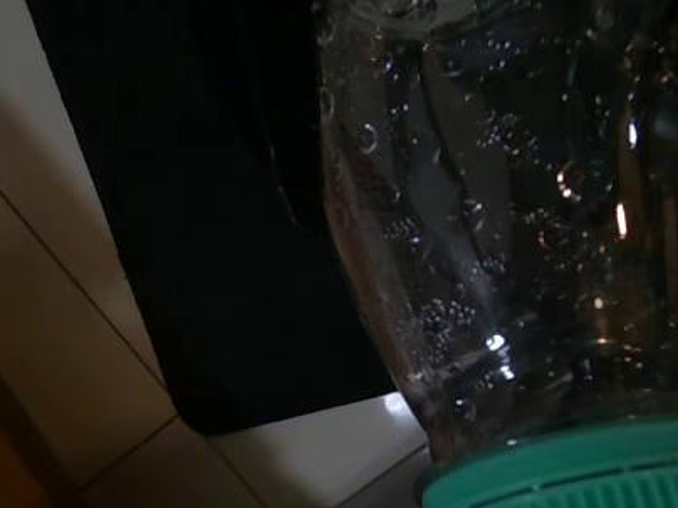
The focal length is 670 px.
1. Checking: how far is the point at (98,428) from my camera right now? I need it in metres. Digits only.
0.844
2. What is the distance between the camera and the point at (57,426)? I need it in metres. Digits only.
0.856
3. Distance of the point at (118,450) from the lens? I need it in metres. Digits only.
0.842
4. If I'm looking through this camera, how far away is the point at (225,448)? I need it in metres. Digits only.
0.808
